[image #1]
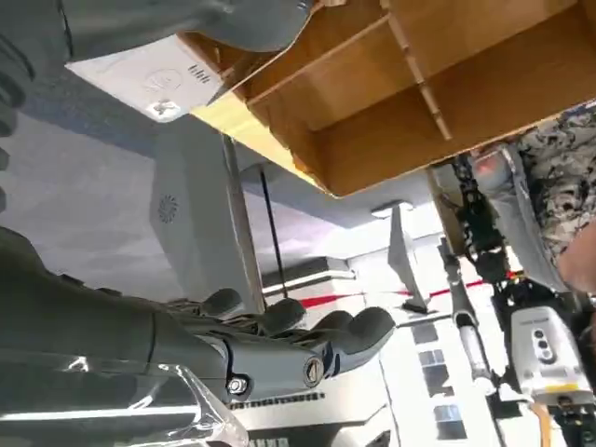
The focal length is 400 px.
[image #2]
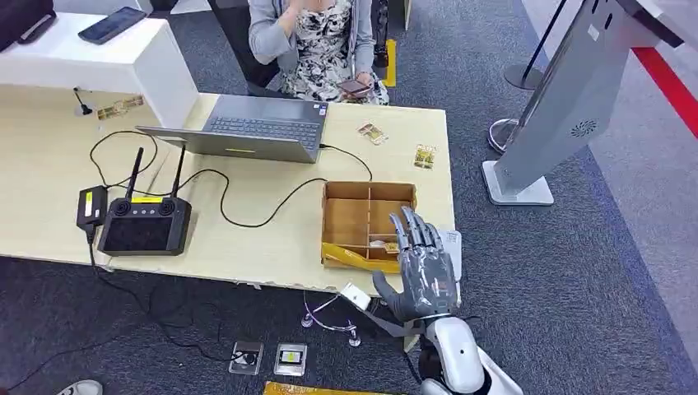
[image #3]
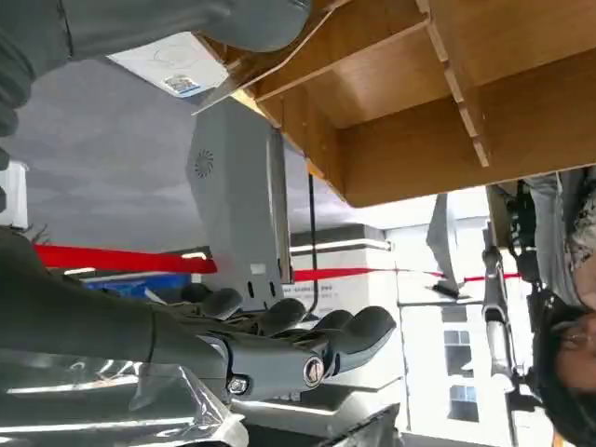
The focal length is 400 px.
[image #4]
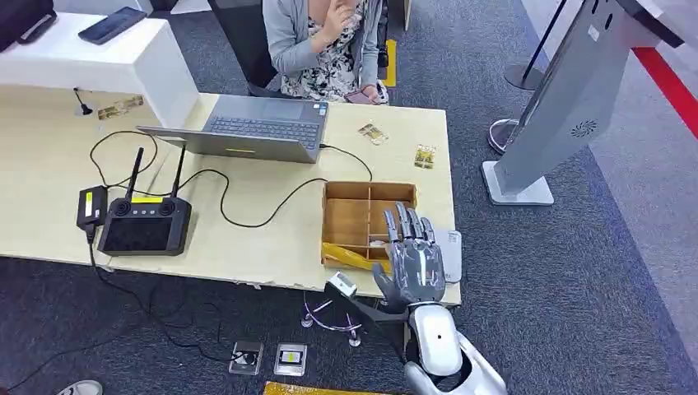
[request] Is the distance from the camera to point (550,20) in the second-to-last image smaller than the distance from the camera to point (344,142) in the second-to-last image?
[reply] yes
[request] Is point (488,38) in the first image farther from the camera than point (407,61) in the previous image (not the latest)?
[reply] yes
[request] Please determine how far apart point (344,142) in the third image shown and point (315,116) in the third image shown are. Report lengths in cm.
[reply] roughly 3.6 cm
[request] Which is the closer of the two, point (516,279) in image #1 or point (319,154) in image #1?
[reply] point (319,154) in image #1
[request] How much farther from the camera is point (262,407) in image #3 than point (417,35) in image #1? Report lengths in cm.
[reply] 558.1 cm
